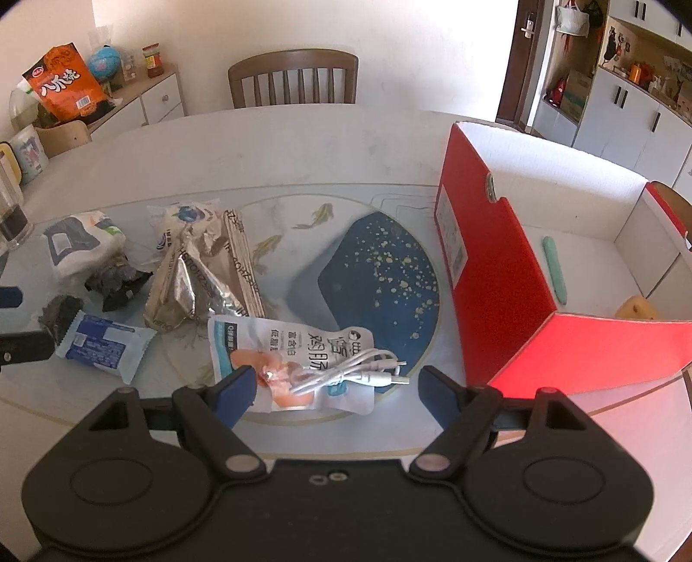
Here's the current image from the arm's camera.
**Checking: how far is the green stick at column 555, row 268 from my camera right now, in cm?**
27.7

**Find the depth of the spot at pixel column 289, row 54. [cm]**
87.5

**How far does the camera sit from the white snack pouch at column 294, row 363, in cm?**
20.1

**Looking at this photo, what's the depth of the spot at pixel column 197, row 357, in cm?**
22.5

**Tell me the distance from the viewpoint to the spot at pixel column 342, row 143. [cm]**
43.4

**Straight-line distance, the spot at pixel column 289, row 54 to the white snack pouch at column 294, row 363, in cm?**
111.3

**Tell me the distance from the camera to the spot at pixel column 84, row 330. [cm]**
22.0

